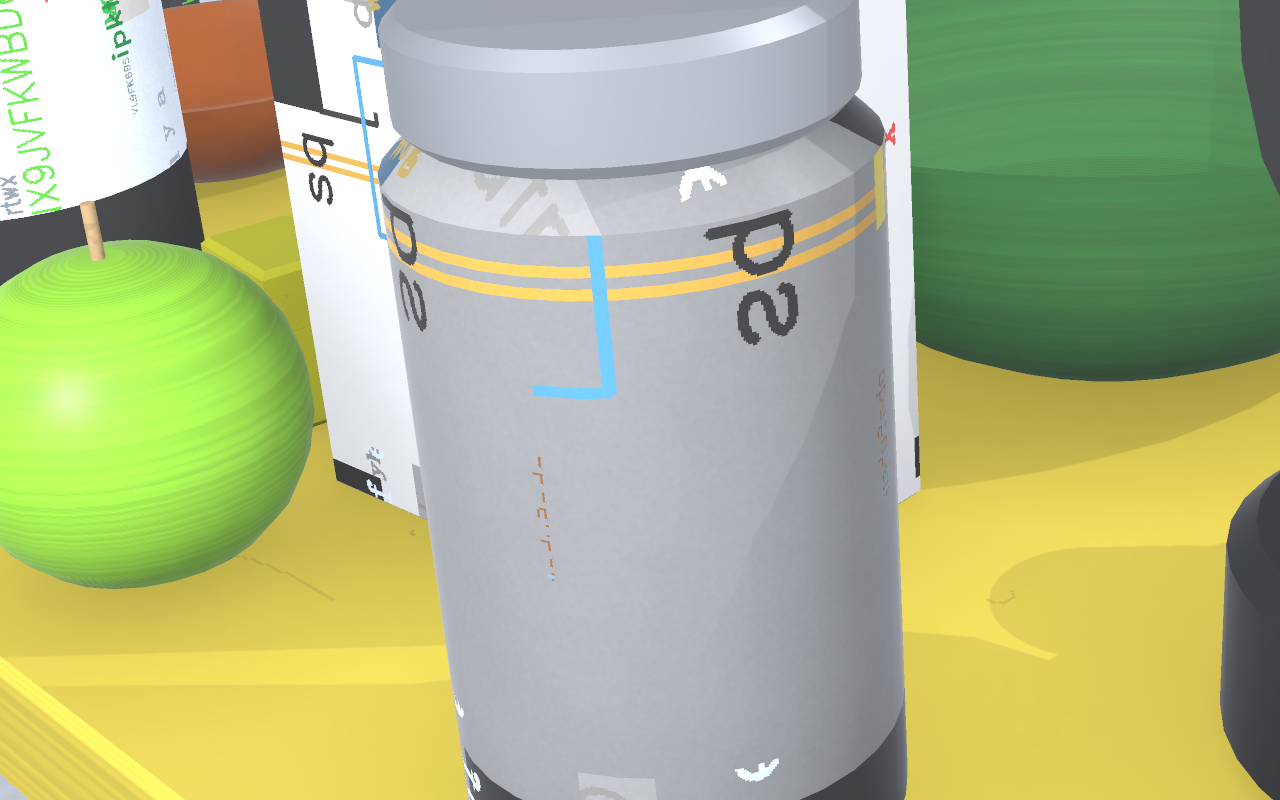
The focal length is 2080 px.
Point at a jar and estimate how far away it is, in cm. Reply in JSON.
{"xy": [652, 393], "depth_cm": 23.9}
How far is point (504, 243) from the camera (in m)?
0.234
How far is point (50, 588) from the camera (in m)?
0.379
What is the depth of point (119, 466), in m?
0.342
